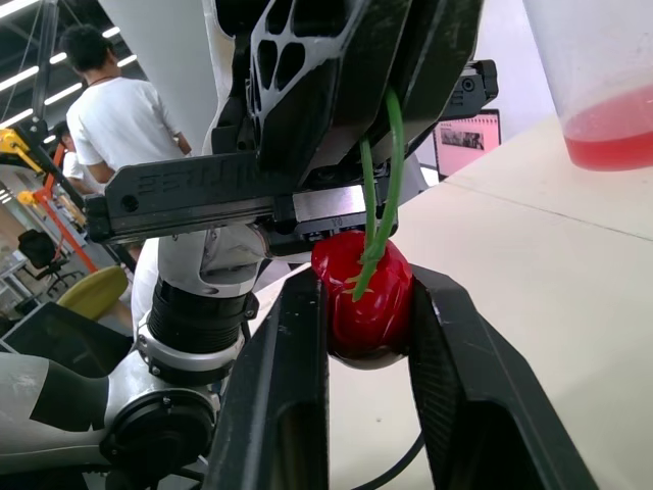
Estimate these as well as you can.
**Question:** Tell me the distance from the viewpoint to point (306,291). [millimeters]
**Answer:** Around 74 millimeters

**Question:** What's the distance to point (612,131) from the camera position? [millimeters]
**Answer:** Around 441 millimeters

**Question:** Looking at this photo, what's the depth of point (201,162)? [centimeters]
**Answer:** Around 9.8 centimeters

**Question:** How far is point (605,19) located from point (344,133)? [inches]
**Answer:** Around 18.2 inches

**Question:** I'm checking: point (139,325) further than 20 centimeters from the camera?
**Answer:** Yes

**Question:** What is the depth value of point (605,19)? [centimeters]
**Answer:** Around 38.7 centimeters

